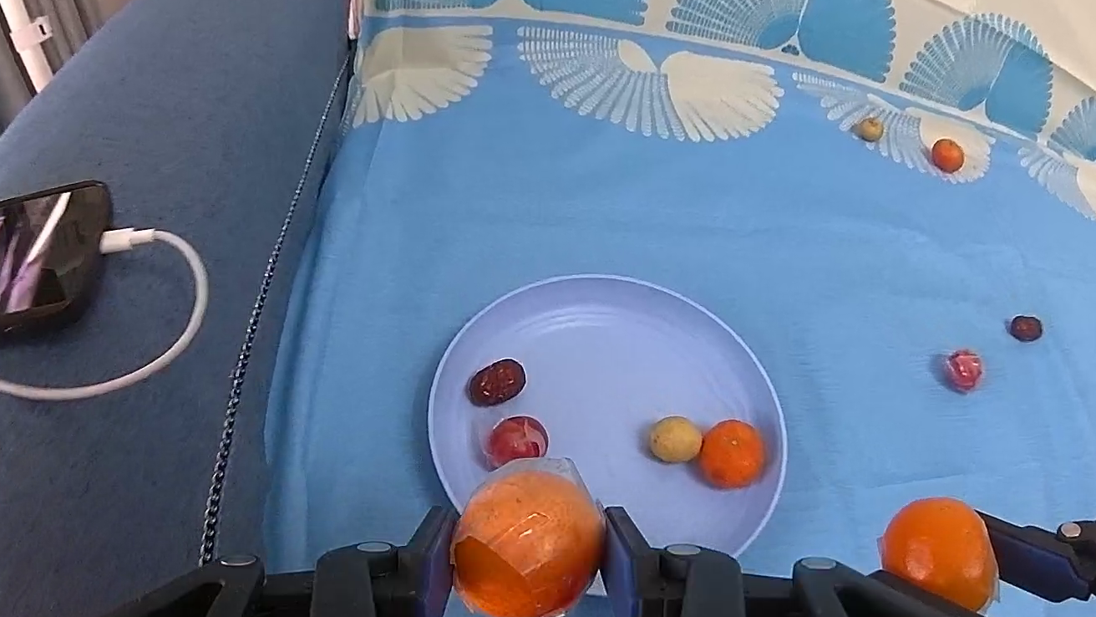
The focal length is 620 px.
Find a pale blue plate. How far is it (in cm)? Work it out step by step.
Pixel: (616, 353)
Edge pixels: (436, 372), (785, 439)
Size in the image = √((785 − 436)² + (439 − 372)²) = 355 px
Actual size ≈ 20.2 cm
Distance from the camera = focal length × actual size / size in the image = 620 × 20.2 / 355 = 35.3 cm
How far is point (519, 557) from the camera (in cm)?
12.3
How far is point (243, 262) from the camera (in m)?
0.32
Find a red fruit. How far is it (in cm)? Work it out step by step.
Pixel: (518, 436)
Edge pixels: (486, 447), (546, 431)
Size in the image = √((546 − 486)² + (447 − 431)²) = 62 px
Actual size ≈ 3.2 cm
Distance from the camera = focal length × actual size / size in the image = 620 × 3.2 / 62 = 32.0 cm
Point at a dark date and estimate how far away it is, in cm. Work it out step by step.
Pixel: (499, 379)
Edge pixels: (469, 397), (524, 370)
Size in the image = √((524 − 469)² + (397 − 370)²) = 61 px
Actual size ≈ 3.5 cm
Distance from the camera = focal length × actual size / size in the image = 620 × 3.5 / 61 = 35.6 cm
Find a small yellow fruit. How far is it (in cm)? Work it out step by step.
Pixel: (676, 440)
Edge pixels: (649, 439), (702, 439)
Size in the image = 702 − 649 = 53 px
Actual size ≈ 2.9 cm
Distance from the camera = focal length × actual size / size in the image = 620 × 2.9 / 53 = 33.9 cm
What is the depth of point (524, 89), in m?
0.54
